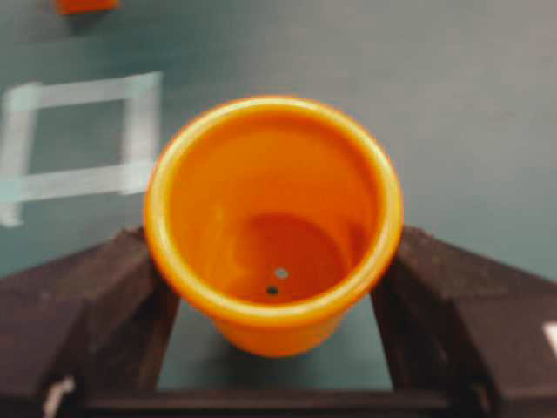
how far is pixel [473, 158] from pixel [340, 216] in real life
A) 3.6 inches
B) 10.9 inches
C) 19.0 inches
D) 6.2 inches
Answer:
A
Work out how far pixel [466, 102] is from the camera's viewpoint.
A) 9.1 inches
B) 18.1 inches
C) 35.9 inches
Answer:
A
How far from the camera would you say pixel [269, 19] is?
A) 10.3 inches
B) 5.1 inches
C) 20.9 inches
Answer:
A
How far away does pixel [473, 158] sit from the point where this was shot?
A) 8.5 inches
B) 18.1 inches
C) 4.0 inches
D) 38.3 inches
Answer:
A
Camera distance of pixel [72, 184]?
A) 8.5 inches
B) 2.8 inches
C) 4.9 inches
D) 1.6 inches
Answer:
A
